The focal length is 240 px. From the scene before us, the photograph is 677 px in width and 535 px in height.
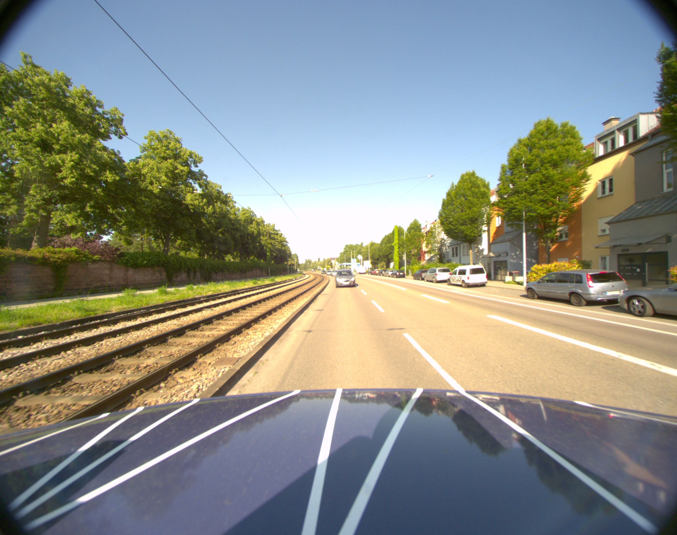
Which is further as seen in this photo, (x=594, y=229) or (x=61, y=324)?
(x=594, y=229)

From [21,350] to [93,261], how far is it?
1242cm

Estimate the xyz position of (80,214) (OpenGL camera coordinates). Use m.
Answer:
(-16.35, 3.49, -14.96)

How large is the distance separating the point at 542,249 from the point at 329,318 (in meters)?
23.6

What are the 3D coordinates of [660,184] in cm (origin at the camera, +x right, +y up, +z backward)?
(1731, 463, -1282)

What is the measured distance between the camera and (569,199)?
18091mm

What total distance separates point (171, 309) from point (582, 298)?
1723cm

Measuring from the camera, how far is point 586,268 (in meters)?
14.6

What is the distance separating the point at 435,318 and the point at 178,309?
10519mm

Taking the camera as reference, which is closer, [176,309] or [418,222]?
[176,309]

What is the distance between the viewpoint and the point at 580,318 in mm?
7980

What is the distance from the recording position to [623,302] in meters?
8.47

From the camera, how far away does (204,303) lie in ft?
40.6

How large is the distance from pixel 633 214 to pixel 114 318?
2526 centimetres

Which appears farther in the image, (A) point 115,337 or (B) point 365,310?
(B) point 365,310

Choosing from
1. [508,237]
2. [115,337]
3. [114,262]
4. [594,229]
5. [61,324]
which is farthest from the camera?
[508,237]

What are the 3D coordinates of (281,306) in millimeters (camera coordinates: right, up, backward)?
(-2527, -1570, -10320)

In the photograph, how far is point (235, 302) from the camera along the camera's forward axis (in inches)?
498

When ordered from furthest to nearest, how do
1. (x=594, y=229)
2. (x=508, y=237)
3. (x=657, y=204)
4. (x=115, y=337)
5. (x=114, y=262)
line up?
(x=508, y=237), (x=594, y=229), (x=114, y=262), (x=657, y=204), (x=115, y=337)

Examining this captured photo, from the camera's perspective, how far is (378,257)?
73.1 m

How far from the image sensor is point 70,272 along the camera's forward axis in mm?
13440

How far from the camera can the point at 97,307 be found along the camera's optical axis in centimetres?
896

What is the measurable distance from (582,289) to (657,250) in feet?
20.3
